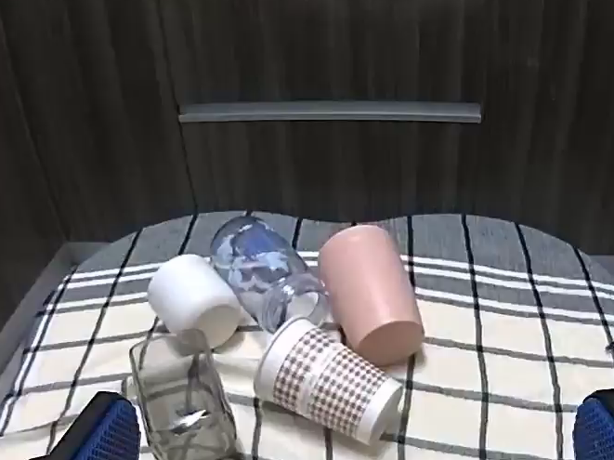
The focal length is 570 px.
Would pushing the pink cup near (x=359, y=264) to the right, as seen from the camera, move it toward the white cup near (x=189, y=297)?
no
In image coordinates where x increases rightward, what sign, negative or positive, does the horizontal displacement from the pink cup near (x=359, y=264) to the white cup near (x=189, y=297) have?
negative
If a scanner read this picture from top to bottom, which of the checked paper cup near (x=308, y=373) or the white cup near (x=189, y=297) would get scanned first?
the white cup
